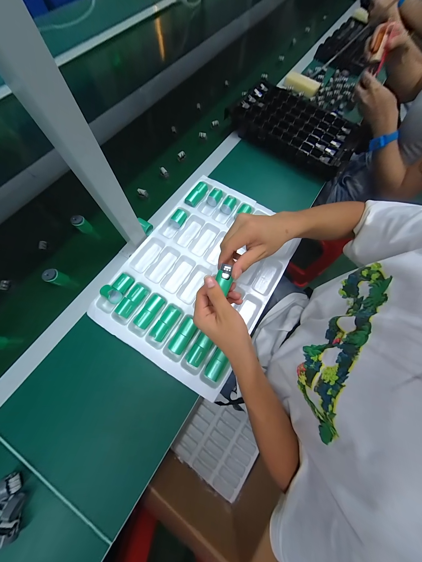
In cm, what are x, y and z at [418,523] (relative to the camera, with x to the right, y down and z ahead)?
(15.4, 18.1, 13.5)

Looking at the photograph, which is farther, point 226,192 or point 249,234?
point 226,192

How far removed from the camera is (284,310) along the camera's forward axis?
517 mm

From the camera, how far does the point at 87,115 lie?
65.22 inches

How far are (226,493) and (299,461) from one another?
0.765 m

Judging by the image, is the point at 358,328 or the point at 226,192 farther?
the point at 226,192

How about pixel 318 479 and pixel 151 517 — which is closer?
pixel 318 479

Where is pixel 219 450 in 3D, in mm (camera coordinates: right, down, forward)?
(37, 730, 782)

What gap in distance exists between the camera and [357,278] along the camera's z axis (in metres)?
0.301

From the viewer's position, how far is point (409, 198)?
1.689 ft

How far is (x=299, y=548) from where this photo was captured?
0.214 m

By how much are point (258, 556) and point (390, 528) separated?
0.779 meters

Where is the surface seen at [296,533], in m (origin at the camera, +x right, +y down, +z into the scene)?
(0.105, 0.309, 0.222)

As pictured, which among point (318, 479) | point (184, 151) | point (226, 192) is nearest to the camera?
point (318, 479)

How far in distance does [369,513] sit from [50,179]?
2.706 ft

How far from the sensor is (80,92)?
4.846 ft

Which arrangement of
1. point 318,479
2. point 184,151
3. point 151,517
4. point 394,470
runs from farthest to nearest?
1. point 151,517
2. point 184,151
3. point 318,479
4. point 394,470

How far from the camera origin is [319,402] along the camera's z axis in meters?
0.224

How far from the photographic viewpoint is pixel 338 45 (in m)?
0.743

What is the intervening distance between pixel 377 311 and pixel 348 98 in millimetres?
846

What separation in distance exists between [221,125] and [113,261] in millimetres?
566

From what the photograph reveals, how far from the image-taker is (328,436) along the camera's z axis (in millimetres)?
226

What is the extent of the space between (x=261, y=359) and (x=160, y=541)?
1.263 meters
